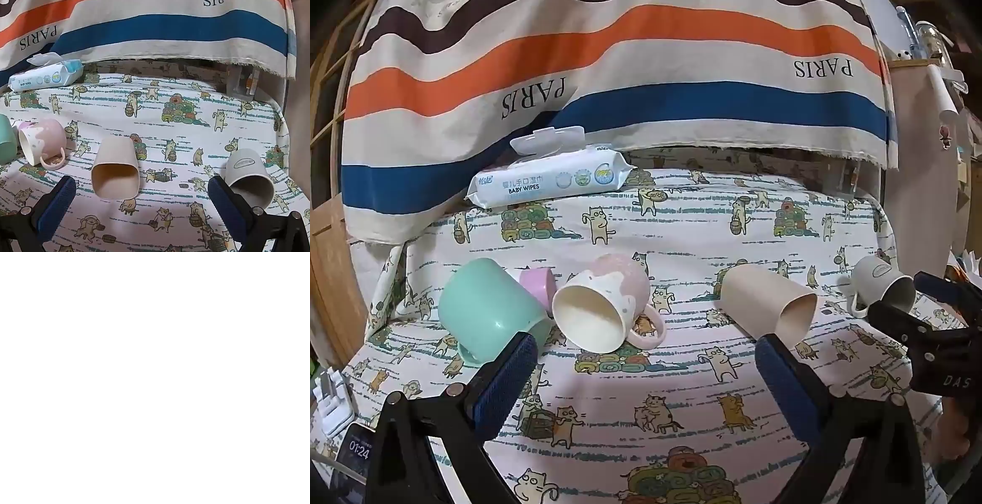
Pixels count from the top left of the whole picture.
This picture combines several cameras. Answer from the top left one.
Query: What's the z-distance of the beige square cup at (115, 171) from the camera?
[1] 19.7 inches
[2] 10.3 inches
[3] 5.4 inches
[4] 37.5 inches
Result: 2
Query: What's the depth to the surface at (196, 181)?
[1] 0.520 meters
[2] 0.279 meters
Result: 2
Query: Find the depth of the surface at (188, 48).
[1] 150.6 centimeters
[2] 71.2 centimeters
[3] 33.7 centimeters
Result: 3
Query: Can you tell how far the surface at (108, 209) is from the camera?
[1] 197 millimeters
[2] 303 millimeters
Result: 1
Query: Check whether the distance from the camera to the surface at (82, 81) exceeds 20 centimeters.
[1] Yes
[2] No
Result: 1
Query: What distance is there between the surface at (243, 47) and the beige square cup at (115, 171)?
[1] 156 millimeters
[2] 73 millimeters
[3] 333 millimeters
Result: 3
